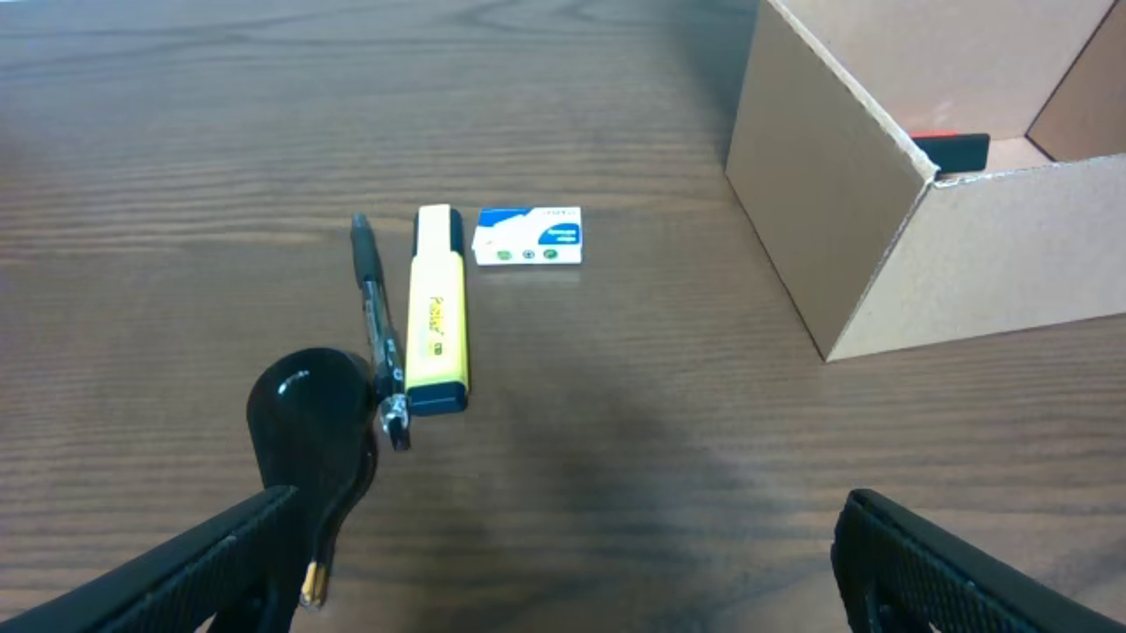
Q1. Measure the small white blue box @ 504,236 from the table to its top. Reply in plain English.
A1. It stands 1.7 centimetres high.

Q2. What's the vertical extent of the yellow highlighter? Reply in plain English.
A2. Its top is 1.7 centimetres up.

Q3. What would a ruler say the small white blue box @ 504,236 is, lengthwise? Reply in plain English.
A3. About 5.2 centimetres, I think.

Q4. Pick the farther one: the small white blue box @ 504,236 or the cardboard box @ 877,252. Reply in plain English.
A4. The small white blue box lies farther out.

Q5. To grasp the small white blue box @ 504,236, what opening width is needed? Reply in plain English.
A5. It's about 2.9 centimetres across.

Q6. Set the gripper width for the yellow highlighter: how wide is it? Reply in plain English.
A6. About 2.5 centimetres, judging by the image.

